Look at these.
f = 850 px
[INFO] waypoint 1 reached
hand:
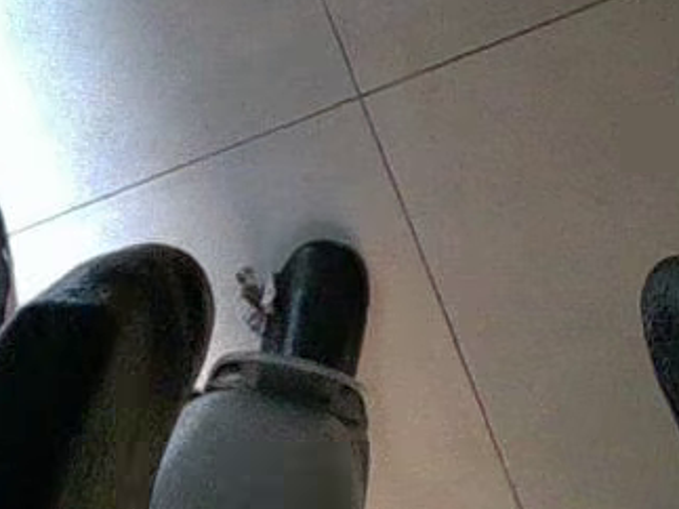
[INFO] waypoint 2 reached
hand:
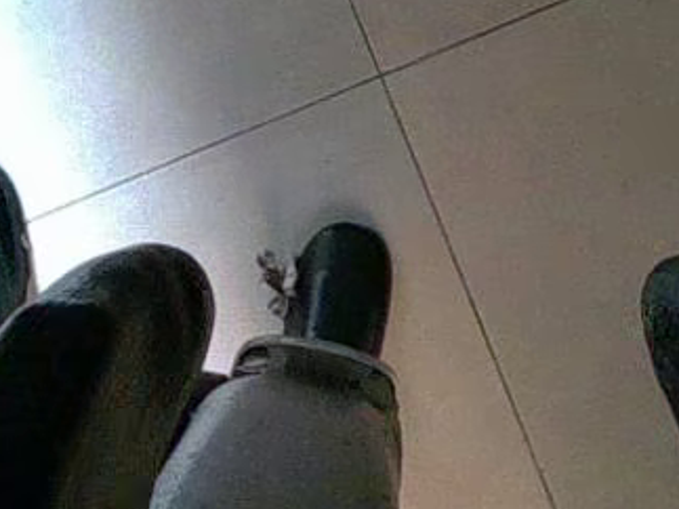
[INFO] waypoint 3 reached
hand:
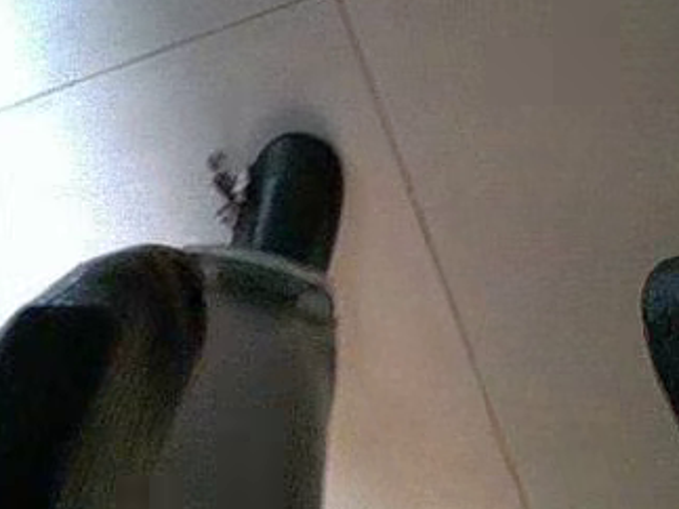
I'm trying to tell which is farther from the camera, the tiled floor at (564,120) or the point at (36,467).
tiled floor at (564,120)

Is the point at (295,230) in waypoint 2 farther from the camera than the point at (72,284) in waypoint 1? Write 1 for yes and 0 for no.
1

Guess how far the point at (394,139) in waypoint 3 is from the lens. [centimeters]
61.7

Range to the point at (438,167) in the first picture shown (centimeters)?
62.0

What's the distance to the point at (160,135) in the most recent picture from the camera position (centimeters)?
61.5

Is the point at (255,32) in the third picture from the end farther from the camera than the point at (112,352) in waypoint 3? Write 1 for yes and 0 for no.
1

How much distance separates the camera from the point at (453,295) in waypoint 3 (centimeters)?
63.5

